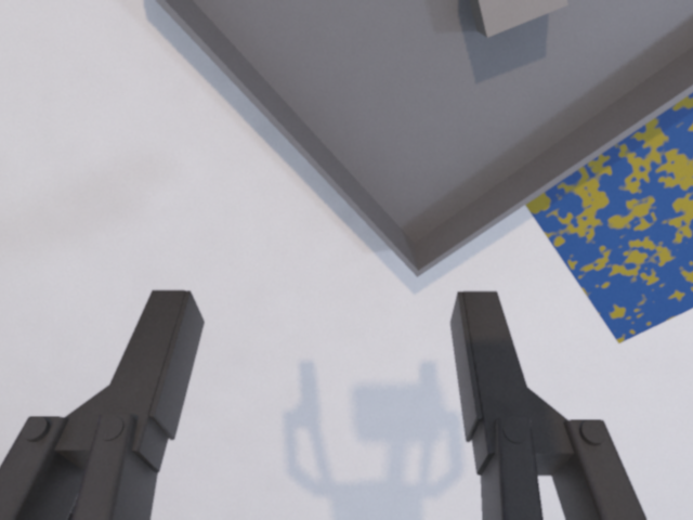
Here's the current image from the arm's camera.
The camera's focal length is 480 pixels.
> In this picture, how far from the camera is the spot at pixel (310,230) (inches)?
11.0
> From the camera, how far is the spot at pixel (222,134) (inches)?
9.9
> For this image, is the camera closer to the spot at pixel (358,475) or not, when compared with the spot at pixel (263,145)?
no
